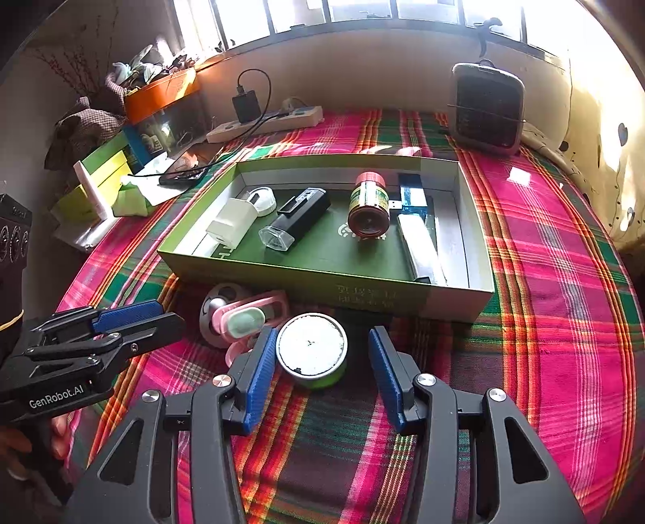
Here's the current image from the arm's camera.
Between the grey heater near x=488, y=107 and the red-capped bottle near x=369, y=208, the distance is 27 centimetres.
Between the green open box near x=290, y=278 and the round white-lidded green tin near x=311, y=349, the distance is 5 centimetres.
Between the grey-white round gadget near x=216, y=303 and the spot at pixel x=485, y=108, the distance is 39 centimetres.
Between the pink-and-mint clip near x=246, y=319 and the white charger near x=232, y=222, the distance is 10 centimetres.
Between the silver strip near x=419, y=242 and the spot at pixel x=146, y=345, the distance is 19 centimetres.
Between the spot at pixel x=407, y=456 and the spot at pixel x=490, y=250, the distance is 16 centimetres.
